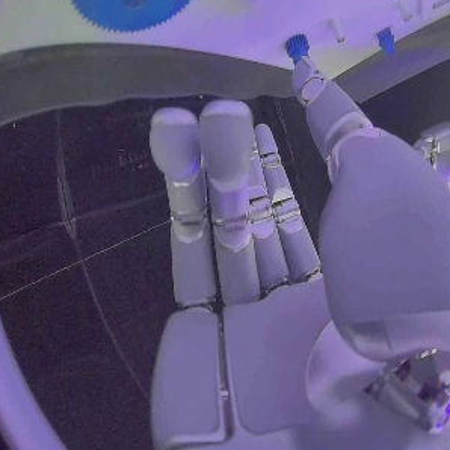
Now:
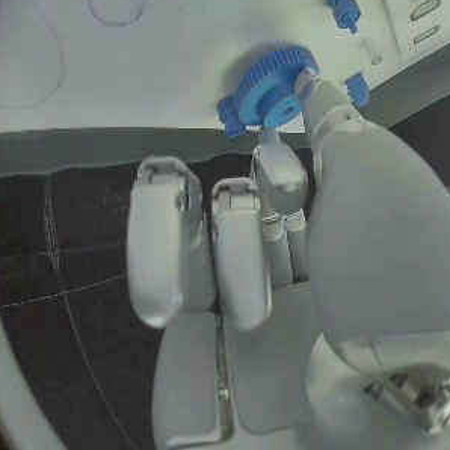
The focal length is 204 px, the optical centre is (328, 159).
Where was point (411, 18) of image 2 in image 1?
out of view
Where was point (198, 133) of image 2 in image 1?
[260, 68]
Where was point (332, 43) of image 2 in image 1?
[381, 1]
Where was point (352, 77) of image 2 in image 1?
[382, 31]
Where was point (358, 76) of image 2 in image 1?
[387, 30]
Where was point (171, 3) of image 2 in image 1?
out of view
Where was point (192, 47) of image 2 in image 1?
out of view
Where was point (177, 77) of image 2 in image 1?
[274, 12]
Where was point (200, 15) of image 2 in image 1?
out of view
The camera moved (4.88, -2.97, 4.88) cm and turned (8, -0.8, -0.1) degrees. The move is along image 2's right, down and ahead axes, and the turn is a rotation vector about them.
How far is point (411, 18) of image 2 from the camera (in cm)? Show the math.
Same point in image 1: out of view, so can't triangulate
Depth by eye ≈ 12.6 cm
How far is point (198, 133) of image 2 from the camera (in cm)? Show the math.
Same point in image 1: (260, 68)
Lens distortion: too large to triangulate
Depth by eye ≈ 16.2 cm
